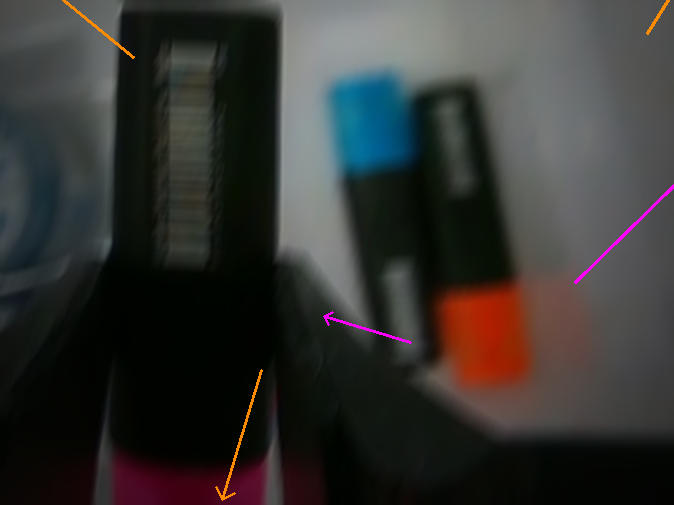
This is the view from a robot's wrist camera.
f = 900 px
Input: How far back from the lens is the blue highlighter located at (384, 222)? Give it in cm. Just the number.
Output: 32.0
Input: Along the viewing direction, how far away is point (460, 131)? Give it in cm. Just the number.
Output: 31.9
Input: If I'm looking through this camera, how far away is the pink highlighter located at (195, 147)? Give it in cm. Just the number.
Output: 12.7
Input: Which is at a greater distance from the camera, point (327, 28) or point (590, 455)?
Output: point (327, 28)
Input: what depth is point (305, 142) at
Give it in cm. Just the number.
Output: 33.3
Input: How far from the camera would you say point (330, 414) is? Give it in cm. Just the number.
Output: 8.6
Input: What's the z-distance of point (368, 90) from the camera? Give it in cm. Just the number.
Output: 31.9
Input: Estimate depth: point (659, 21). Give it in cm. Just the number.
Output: 33.0
